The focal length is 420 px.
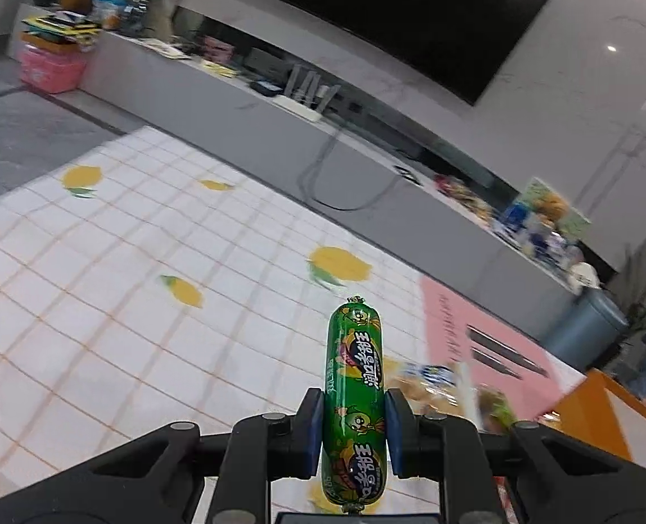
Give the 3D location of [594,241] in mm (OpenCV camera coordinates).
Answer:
(1327, -131, 1760)

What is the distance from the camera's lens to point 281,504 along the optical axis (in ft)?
0.818

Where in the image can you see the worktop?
[76,262]

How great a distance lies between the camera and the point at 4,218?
31.7 cm

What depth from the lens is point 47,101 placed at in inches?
54.30

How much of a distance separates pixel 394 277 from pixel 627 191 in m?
1.725

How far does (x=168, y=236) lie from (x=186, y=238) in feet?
0.069

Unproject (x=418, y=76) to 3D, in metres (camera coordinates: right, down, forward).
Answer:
(0.375, -0.777, 1.588)

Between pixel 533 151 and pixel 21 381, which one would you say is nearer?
pixel 21 381

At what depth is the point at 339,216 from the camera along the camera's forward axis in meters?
1.658

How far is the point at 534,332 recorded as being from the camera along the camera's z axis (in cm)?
173.8

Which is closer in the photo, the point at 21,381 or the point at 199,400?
the point at 21,381

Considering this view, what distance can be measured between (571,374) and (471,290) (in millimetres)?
1067

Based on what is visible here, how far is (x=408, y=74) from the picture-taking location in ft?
5.222

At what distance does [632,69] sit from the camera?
4.447 ft

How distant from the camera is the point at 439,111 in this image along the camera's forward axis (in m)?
1.645

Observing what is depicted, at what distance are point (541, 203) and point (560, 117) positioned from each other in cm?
41.1

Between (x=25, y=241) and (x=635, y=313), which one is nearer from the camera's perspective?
(x=25, y=241)

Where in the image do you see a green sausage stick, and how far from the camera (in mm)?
(355, 402), 121 mm
